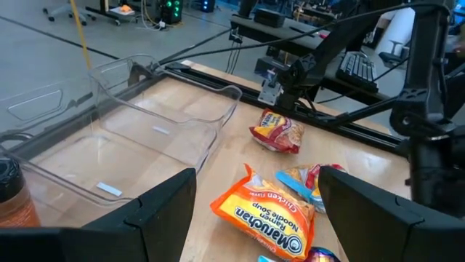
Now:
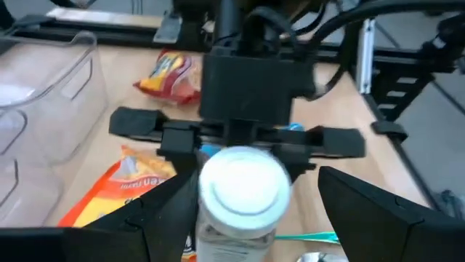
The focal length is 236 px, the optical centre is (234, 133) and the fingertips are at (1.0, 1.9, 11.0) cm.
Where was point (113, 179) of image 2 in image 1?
[245, 186]
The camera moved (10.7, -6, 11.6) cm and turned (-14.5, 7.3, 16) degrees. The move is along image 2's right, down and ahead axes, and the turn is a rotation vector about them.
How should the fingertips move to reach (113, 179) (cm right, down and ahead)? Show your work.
In image 1: (245, 186)
Lens distortion: small
Corrected for the turn = (245, 186) rotated by (14.5, -7.3, -16) degrees = (221, 125)
Disparity in x = 221 − 113 = 108 px
Pixels from centre = 221 − 234 = -13 px
Depth = (focal length × move right − pixels from centre × move ahead) / disparity = (236 × 10.7 − (-13) × 11.6) / 108 = (2525.2 − (-150.8)) / 108 = 2676 / 108 = 24.8 cm
Right of the camera = (x − centre x) × depth / focal length = (113 − 234) × 24.8 / 236 = -12.7 cm
Down from the camera = (y − centre y) × depth / focal length = (179 − 133) × 24.8 / 236 = 4.8 cm
From the fingertips = (right, down, depth) − fingertips = (-12.7, 4.8, 24.8) − (1.0, 1.9, 11.0) = (-13.7, 2.9, 13.8) cm
Would closing now pinch that exact spot? no
